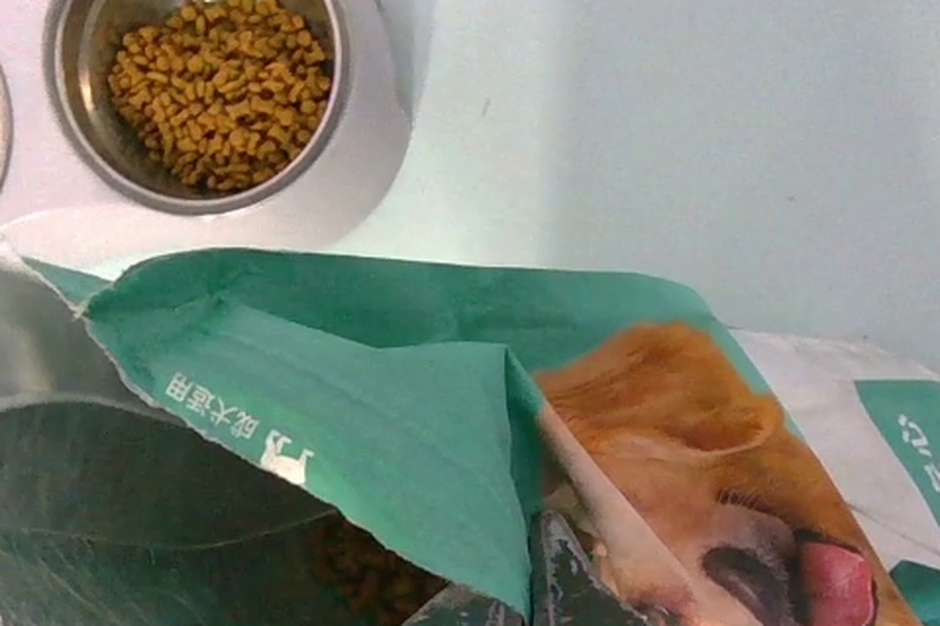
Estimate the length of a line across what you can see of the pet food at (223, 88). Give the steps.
Real span ≈ 9.3 cm
Edges: (141, 142), (311, 33)
Apparent span = √((311 - 141)² + (142 - 33)²) = 202 px
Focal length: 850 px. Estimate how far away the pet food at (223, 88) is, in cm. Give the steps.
Distance = focal length × real span / apparent span = 850 × 9.3 / 202 = 39.1 cm
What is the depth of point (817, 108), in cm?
40.3
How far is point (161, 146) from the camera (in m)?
0.387
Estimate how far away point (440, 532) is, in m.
0.109
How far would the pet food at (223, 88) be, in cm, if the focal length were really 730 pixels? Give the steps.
Distance = focal length × real span / apparent span = 730 × 9.3 / 202 = 33.6 cm
